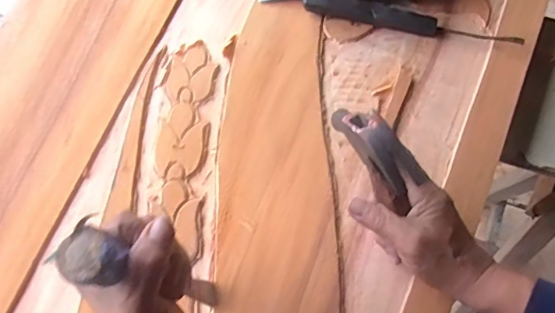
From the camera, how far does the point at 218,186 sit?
530 millimetres

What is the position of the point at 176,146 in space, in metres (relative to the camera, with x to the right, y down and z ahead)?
(-0.110, -0.010, 0.547)

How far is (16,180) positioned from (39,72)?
124mm

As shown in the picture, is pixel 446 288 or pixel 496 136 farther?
pixel 496 136

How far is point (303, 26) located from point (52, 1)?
0.981ft

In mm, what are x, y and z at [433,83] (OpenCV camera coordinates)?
(175, -80, 554)

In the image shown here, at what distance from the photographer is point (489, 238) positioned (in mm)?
1257

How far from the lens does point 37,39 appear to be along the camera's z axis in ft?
1.928

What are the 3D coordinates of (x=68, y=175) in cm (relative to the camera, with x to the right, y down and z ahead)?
(-22.5, 2.2, 54.4)

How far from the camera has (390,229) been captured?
0.427 metres

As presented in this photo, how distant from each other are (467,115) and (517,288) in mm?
205

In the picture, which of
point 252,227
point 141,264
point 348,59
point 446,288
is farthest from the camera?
point 348,59

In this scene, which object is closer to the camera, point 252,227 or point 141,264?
point 141,264

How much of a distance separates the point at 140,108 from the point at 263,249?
8.40 inches

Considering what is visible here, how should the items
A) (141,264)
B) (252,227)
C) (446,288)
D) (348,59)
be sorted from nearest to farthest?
(141,264)
(446,288)
(252,227)
(348,59)

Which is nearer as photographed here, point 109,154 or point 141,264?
point 141,264

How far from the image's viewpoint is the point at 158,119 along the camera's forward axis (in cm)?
55.9

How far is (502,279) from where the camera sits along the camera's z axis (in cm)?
40.8

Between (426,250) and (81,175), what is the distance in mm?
369

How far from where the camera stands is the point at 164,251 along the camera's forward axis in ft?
1.059

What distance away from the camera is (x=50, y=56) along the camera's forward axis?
1.902 feet

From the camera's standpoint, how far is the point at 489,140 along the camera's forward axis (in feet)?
1.701

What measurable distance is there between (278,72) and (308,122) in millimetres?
70
